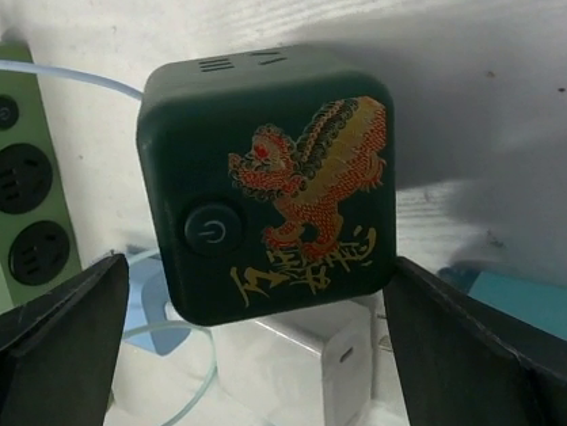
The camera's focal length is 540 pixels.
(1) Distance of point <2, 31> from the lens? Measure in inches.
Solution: 10.3 inches.
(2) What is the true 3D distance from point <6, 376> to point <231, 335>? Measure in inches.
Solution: 5.0 inches.
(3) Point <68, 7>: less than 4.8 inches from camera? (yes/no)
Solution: No.
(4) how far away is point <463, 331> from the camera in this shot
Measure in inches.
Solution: 3.7 inches.
